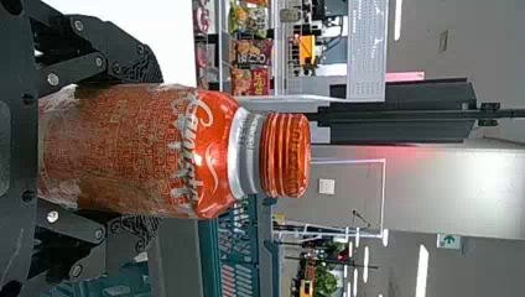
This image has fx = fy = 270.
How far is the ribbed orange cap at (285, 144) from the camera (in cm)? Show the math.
True span: about 3.9 cm
Edge pixels: (285, 114), (285, 196)
Apparent span = 196 - 114 = 82 px
Distance = focal length * true span / apparent span = 270 * 3.9 / 82 = 12.8 cm
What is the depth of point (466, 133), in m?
1.379
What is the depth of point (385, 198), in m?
2.174
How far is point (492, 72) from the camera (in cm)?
261.9
